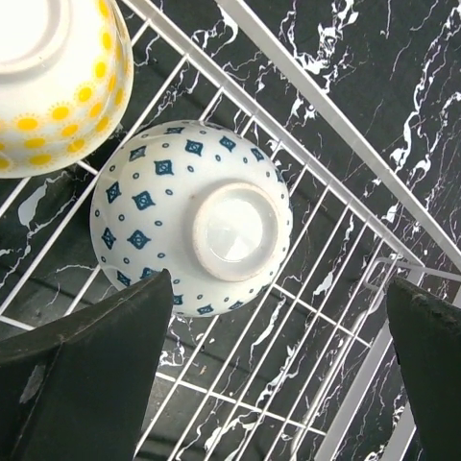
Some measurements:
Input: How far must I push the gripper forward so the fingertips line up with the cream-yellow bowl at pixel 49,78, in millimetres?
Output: 50 millimetres
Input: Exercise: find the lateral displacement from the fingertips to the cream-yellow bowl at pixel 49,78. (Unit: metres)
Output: Left: 0.085 metres
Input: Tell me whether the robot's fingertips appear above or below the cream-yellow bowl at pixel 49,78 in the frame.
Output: Below
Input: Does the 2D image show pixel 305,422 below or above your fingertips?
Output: Below
